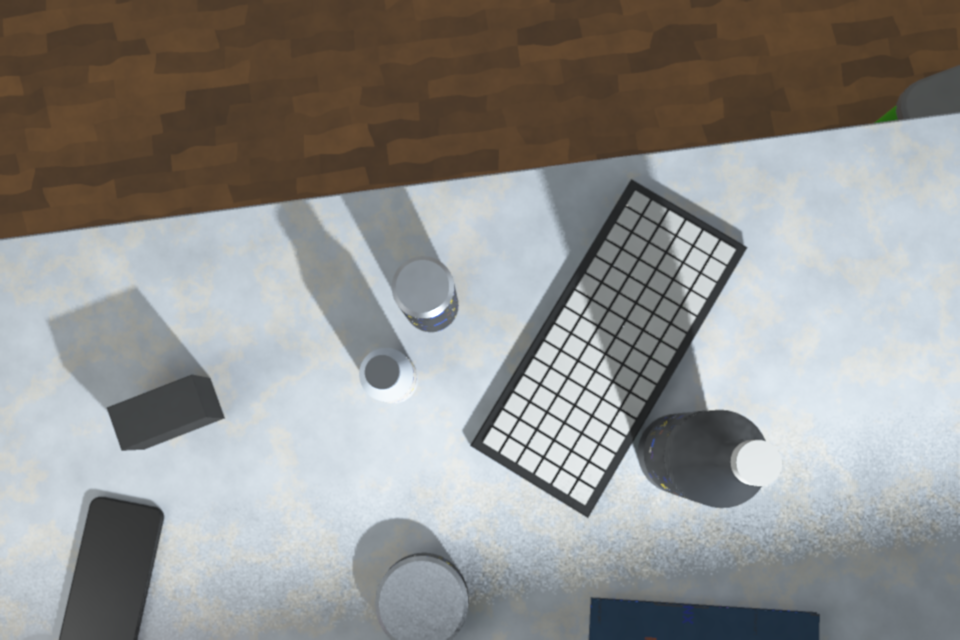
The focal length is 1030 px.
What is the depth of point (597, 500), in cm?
96.6
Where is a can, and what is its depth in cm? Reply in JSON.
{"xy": [425, 293], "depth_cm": 86.7}
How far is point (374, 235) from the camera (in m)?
1.009
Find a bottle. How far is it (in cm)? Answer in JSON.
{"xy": [388, 375], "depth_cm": 88.8}
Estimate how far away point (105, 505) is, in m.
0.975
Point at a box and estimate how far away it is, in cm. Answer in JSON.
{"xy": [165, 413], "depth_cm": 92.8}
